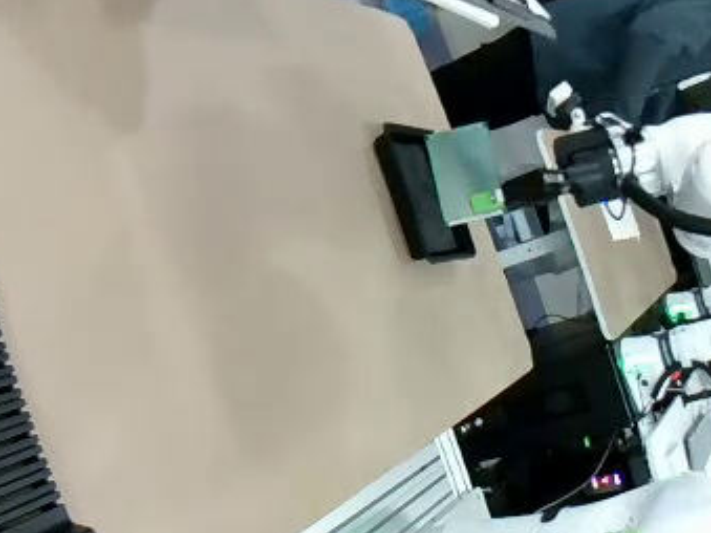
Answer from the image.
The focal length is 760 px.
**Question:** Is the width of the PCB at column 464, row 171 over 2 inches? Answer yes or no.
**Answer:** yes

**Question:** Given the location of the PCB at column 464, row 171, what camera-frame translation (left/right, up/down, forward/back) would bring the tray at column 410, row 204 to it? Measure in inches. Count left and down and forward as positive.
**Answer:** -2.8, -1.9, +0.8

